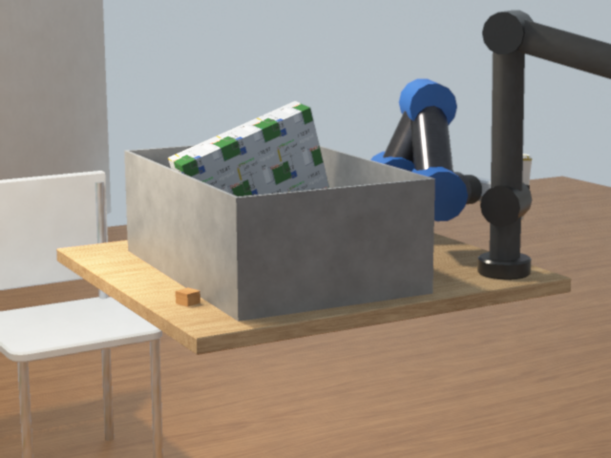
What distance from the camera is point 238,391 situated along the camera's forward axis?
4.320 meters

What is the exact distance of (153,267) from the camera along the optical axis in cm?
255.0

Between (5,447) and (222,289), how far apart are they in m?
1.885

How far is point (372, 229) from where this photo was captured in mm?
2259

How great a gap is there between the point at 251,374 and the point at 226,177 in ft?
7.045

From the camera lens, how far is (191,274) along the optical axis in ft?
7.734

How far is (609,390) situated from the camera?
431.4 centimetres

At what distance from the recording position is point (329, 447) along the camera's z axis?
3822 millimetres

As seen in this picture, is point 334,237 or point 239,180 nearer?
point 334,237

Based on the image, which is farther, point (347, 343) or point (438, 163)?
point (347, 343)

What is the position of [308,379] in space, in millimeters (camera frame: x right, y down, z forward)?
(12, 537, 4444)

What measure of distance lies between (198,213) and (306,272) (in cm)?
24.0

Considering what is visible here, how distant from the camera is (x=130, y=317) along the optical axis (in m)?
3.594

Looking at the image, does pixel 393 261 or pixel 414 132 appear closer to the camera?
pixel 393 261

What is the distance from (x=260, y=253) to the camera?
2165 millimetres

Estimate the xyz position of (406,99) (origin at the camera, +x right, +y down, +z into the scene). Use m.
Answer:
(0.223, -0.287, 2.757)

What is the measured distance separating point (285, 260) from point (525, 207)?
0.540 meters
